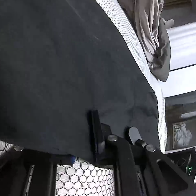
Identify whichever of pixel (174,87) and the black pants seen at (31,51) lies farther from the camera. pixel (174,87)
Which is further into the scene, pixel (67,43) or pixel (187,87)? pixel (187,87)
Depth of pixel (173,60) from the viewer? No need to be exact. roughly 2.5 m
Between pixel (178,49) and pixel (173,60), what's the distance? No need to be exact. roughly 0.3 m
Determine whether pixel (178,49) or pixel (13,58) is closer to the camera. pixel (13,58)
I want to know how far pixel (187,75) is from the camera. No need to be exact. roughly 2.4 m
